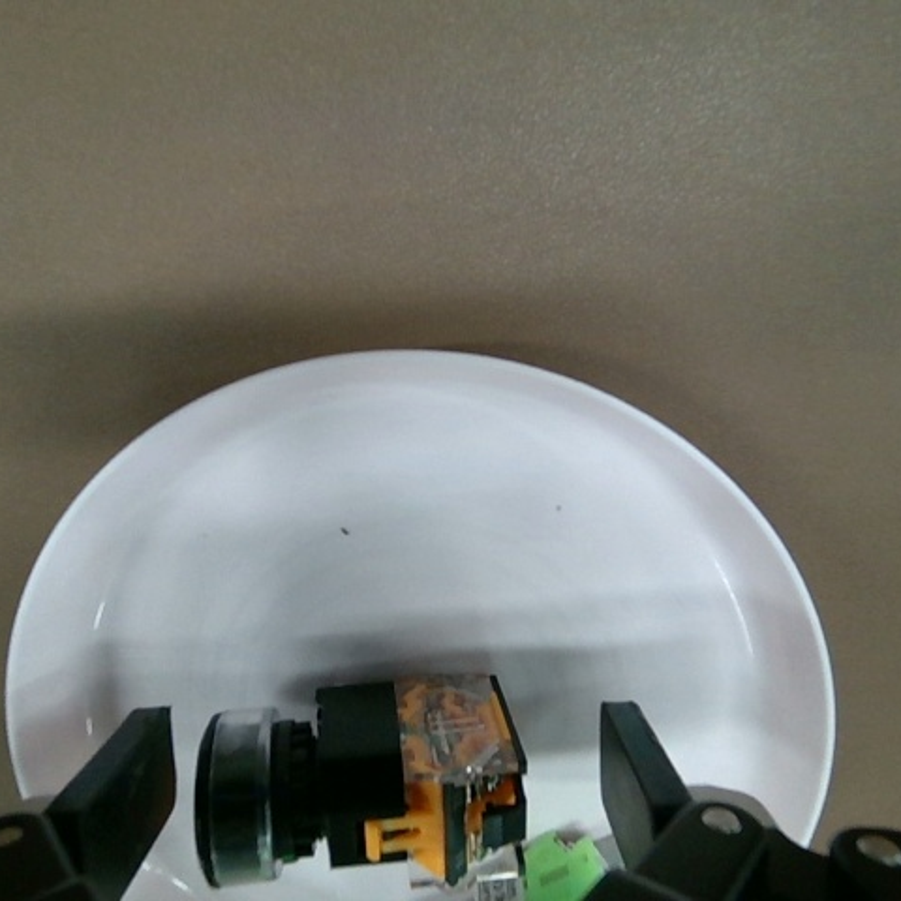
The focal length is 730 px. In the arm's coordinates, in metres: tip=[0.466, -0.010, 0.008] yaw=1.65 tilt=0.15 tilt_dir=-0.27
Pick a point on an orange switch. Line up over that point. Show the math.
Orange switch: pixel (365, 779)
Where the gripper would land: (386, 717)
Offset right in the image ≈ -0.002 m
Offset up in the image ≈ -0.003 m
Image right, in the arm's axes = (cos(yaw), sin(yaw)) = (cos(1.65), sin(1.65)) = (-0.079, 0.997)
Image up, in the arm's axes = (-sin(yaw), cos(yaw)) = (-0.997, -0.079)
Move = offset right · image right + offset up · image up = -0.002 · (-0.079, 0.997) + (-0.003) · (-0.997, -0.079) = (0.003, -0.002) m
New position = tip + move = (0.466, -0.010) + (0.003, -0.002) = (0.469, -0.012) m
Length of the move = √(0.003² + (-0.002)²) = 0.004 m
Already lined up (within 0.02 m)? 0.004 < 0.02, so yes
